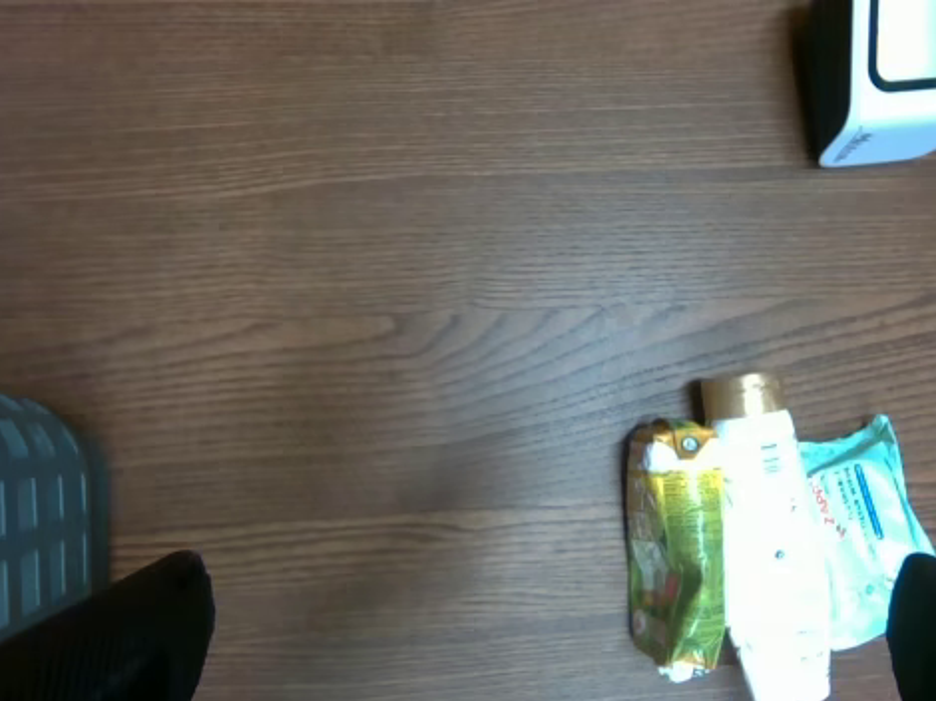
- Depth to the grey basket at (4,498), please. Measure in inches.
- 11.1 inches
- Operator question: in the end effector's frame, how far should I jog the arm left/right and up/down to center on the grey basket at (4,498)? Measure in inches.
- left by 9.2 inches and down by 4.2 inches
